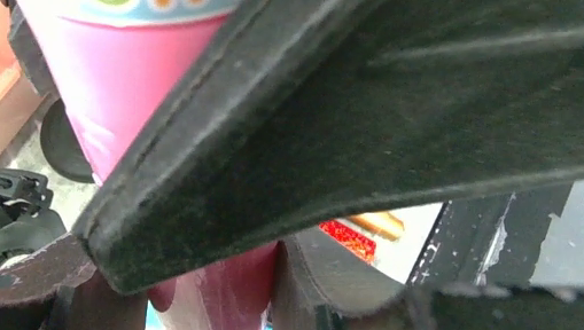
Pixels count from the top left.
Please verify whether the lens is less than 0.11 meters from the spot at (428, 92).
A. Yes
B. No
A. Yes
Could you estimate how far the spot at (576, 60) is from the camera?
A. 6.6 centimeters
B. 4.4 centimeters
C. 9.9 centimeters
A. 6.6 centimeters
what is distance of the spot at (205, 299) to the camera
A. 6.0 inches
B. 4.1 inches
B. 4.1 inches
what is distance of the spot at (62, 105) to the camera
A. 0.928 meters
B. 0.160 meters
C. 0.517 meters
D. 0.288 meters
C. 0.517 meters
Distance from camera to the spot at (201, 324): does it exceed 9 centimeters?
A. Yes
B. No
A. Yes
